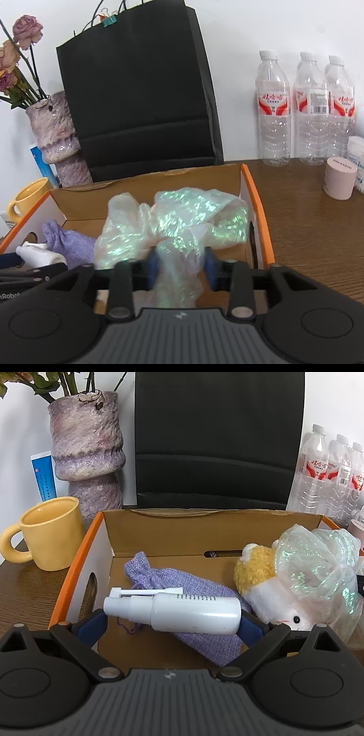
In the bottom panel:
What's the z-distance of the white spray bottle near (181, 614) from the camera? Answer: 12.7 centimetres
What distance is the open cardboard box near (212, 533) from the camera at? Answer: 27.4 centimetres
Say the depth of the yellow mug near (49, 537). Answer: 22.9 centimetres
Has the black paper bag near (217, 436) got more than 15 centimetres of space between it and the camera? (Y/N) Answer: Y
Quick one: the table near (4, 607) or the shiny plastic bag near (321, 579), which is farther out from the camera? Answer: the table
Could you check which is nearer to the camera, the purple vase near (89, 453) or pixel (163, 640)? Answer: pixel (163, 640)
